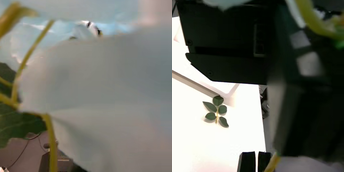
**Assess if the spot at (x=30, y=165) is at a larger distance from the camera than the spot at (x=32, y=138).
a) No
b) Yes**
a)

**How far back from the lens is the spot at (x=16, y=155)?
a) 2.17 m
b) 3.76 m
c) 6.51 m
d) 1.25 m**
a)

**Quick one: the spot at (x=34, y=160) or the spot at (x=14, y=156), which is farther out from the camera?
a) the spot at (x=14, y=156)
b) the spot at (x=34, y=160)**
a)

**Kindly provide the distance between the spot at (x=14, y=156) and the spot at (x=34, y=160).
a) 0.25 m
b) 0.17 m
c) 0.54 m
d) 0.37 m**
c)

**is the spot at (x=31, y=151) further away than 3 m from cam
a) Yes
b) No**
b)

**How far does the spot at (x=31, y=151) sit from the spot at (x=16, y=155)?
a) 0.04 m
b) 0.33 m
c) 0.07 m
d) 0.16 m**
b)

